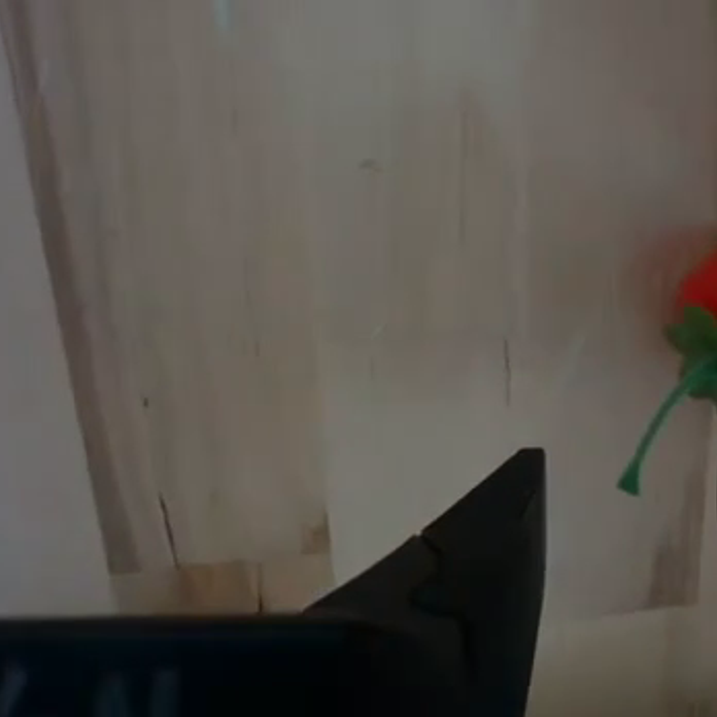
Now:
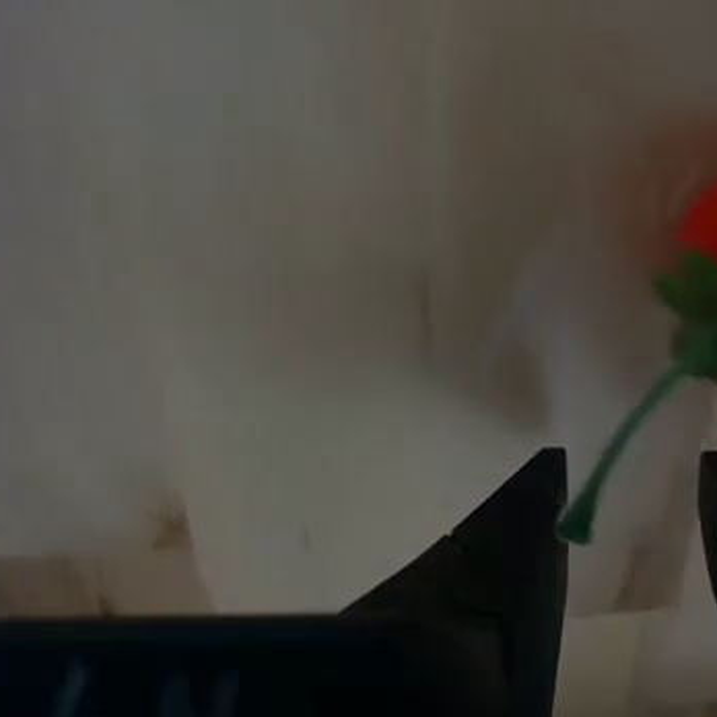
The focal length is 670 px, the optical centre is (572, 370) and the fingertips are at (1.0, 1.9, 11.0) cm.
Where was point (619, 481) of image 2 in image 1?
[652, 463]
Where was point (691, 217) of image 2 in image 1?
[688, 290]
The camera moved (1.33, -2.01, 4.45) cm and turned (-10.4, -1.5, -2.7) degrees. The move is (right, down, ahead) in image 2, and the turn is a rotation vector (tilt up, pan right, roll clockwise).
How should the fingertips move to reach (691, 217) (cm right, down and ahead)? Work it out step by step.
In image 1: (688, 290)
Lens distortion: small
With the camera's turn undone = (688, 290) rotated by (10.4, 1.5, 2.7) degrees = (718, 168)
Disparity in y = 168 - 217 = -49 px
Pixels from centre = 168 - 370 = -202 px
Depth = (focal length * move down - pixels from centre * move ahead) / disparity = (670 * (-2.01) - (-202) * 4.45) / (-49) = (-1346.7 - (-898.9)) / (-49) = -447.8 / (-49) = 9.1 cm
Right of the camera = (x - centre x) * depth / focal length = (691 - 572) * 9.1 / 670 = 1.6 cm
Down from the camera = (y - centre y) * depth / focal length = (217 - 370) * 9.1 / 670 = -2.1 cm
Offset = (right, down, depth) - fingertips = (1.6, -2.1, 9.1) - (1.0, 1.9, 11.0) = (0.6, -4.0, -1.9) cm
Would the fingertips close on that exact spot? no
